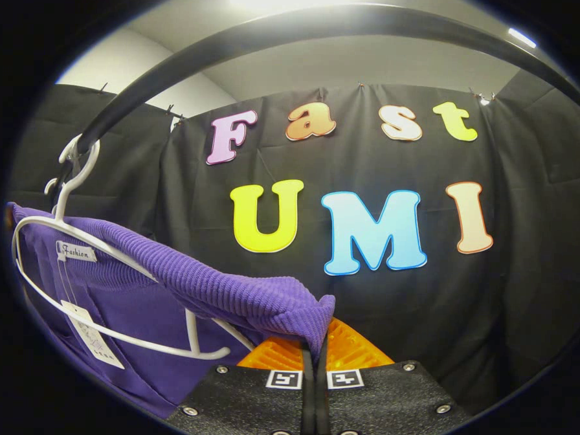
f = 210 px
camera depth of the point at (405, 226) (millimeters):
616
camera range to the purple sweater at (235, 294) (millimeters):
100
the point at (466, 149) camera depth (millimeters):
586
additional distance the point at (327, 158) beyond the point at (320, 367) (millimeters):
723
